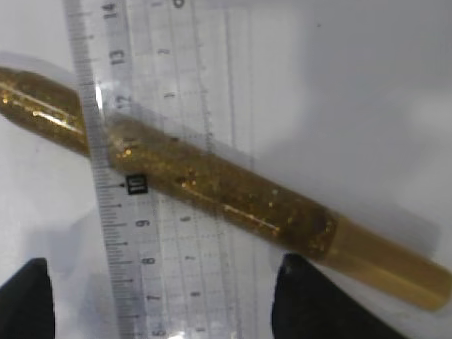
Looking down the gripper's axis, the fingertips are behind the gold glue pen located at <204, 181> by 6 mm.
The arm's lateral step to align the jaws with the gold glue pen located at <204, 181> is 11 mm right.
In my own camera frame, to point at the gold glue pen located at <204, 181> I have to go up.
